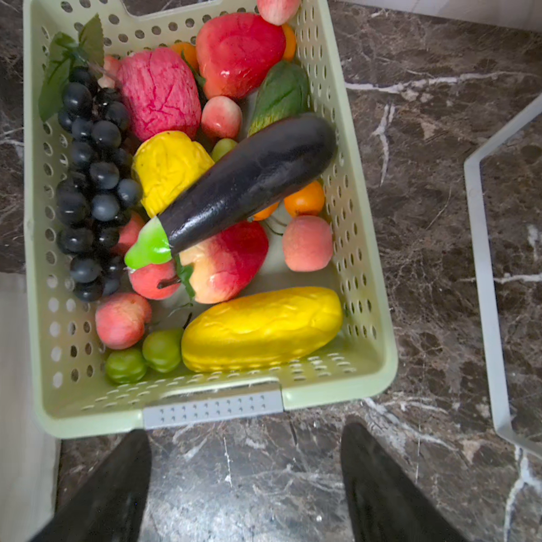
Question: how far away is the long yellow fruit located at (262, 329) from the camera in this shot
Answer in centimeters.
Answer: Maybe 20.5 cm.

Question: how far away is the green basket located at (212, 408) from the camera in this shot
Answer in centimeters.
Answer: Maybe 16.8 cm.

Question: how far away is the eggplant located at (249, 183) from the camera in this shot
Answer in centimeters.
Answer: Maybe 18.5 cm.

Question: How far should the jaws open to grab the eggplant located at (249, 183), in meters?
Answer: My estimate is 0.036 m.

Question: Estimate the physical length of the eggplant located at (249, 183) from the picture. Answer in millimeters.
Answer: Somewhere around 139 mm.

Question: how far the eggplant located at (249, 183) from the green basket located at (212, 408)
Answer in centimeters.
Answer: It's about 12.4 cm.

